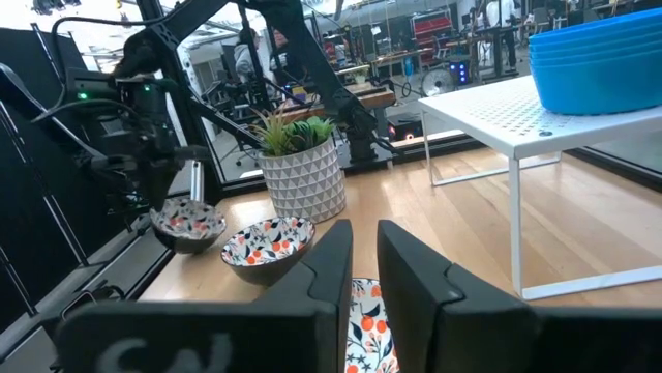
Work out how far pixel <372, 288> is from the camera's viewpoint.
Answer: I'd estimate 30.6 cm.
depth of pixel <617, 218>
Answer: Roughly 41.2 cm from the viewpoint.
how far pixel <174, 113> from pixel <617, 218>
Answer: Close to 78.6 cm.
Can you see whether pixel <159, 109> or pixel <30, 34> is farther from the camera?
Answer: It would be pixel <30, 34>.
